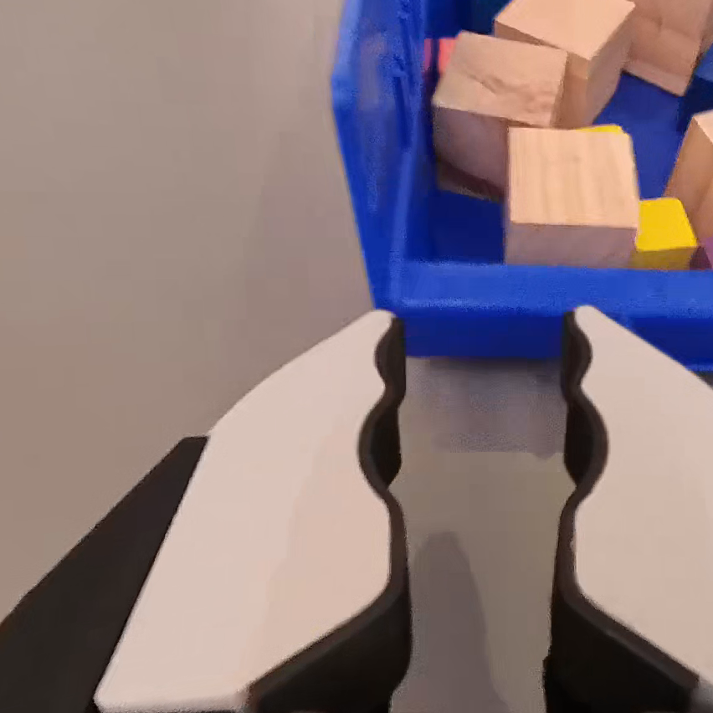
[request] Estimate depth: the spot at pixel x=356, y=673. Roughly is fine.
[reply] About 3 in from the camera.
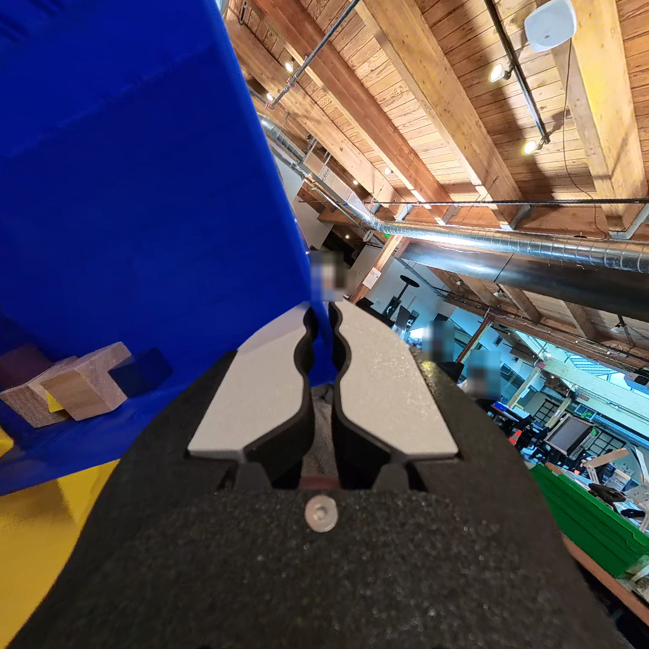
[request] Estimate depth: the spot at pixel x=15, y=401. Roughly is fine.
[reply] About 8 in from the camera.
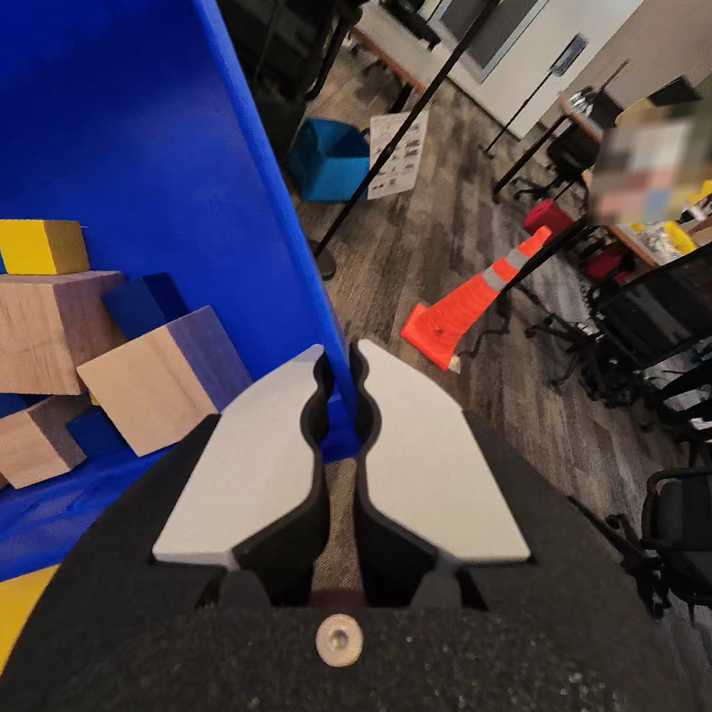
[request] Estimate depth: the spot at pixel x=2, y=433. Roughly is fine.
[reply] About 8 in from the camera.
